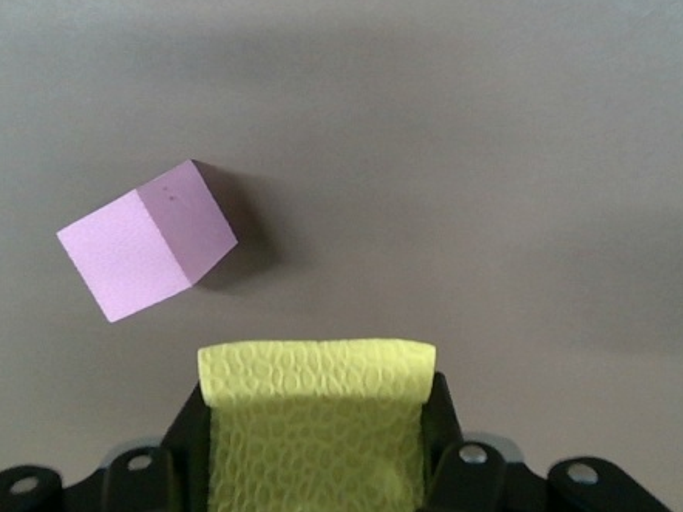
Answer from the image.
distance camera to the pink block ... 315mm
the pink block maximum length ... 84mm
the pink block physical width ... 58mm
